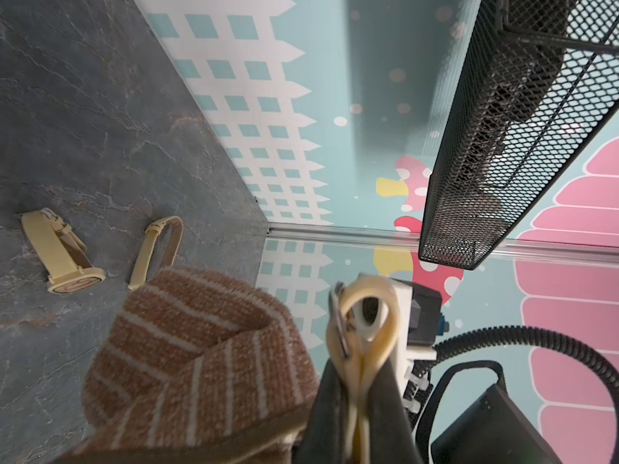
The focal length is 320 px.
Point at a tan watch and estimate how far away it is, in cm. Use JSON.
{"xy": [61, 250], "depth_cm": 23.9}
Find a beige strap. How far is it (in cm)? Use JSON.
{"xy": [141, 268], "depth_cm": 31.5}
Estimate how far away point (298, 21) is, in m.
0.385
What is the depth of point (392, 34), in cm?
39.2
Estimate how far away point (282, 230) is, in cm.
79.7
